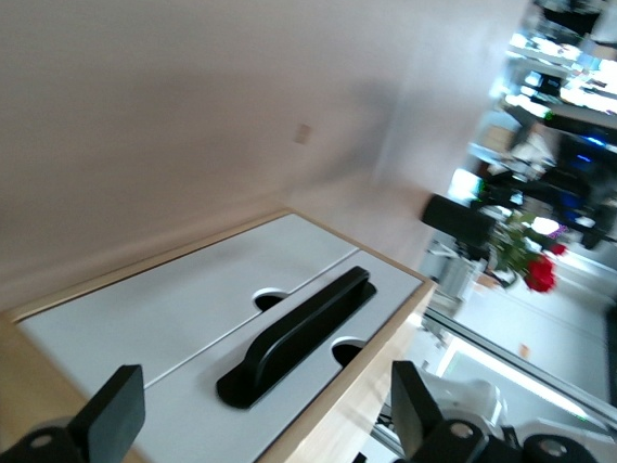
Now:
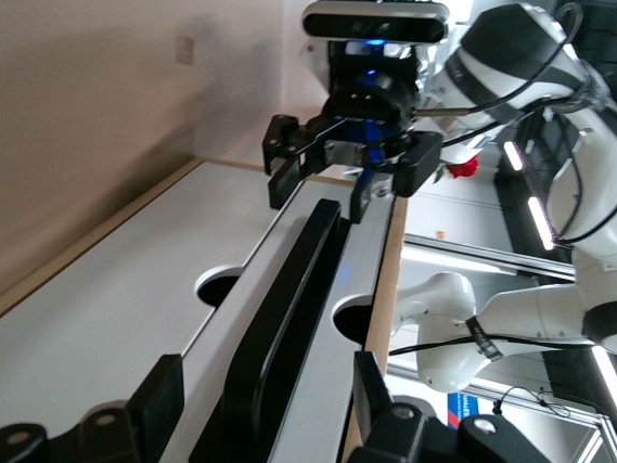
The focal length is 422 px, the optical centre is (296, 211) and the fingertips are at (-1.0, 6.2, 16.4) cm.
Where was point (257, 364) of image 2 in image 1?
[268, 345]
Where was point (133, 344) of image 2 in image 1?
[205, 316]
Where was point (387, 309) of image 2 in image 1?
[371, 354]
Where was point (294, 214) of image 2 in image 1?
[339, 271]
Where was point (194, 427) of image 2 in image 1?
[223, 369]
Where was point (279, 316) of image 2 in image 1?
[292, 325]
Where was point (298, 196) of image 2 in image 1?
[349, 260]
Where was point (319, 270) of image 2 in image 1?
[334, 311]
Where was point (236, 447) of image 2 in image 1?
[242, 387]
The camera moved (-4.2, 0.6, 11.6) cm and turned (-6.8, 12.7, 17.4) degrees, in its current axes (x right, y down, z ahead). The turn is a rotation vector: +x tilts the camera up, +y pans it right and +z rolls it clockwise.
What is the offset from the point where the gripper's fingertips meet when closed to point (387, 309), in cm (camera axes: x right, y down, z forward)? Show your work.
Same point in image 1: (371, 354)
Lens distortion: small
With the camera's turn undone = (371, 354) rotated by (6.8, -12.7, -17.4) degrees = (307, 285)
Disparity in x = 307 - 387 = -80 px
Pixels from centre = 307 - 296 = 11 px
Depth = (focal length * move right - pixels from centre * move ahead) / disparity = (422 * (-4.2) - 11 * 11.6) / (-80) = (-1772.4 - 127.6) / (-80) = -1900 / (-80) = 23.8 cm
Right of the camera = (x - centre x) * depth / focal length = (387 - 296) * 23.8 / 422 = 5.1 cm
Down from the camera = (y - centre y) * depth / focal length = (309 - 211) * 23.8 / 422 = 5.5 cm
Offset = (right, down, depth) - fingertips = (5.1, 5.5, 23.8) - (-1.0, 6.2, 16.4) = (6.1, -0.7, 7.4) cm
Would the fingertips close on that exact spot? no
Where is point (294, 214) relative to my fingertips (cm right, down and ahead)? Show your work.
Same point in image 1: (339, 271)
Lens distortion: small
With the camera's turn undone = (339, 271) rotated by (6.8, -12.7, -17.4) degrees = (255, 220)
Disparity in x = 255 - 294 = -39 px
Pixels from centre = 255 - 296 = -41 px
Depth = (focal length * move right - pixels from centre * move ahead) / disparity = (422 * (-4.2) - (-41) * 11.6) / (-39) = (-1772.4 - (-475.6)) / (-39) = -1296.8 / (-39) = 33.3 cm
Right of the camera = (x - centre x) * depth / focal length = (294 - 296) * 33.3 / 422 = -0.2 cm
Down from the camera = (y - centre y) * depth / focal length = (214 - 211) * 33.3 / 422 = 0.2 cm
Offset = (right, down, depth) - fingertips = (-0.2, 0.2, 33.3) - (-1.0, 6.2, 16.4) = (0.8, -6.0, 16.9) cm
Would the fingertips close on that exact spot? no
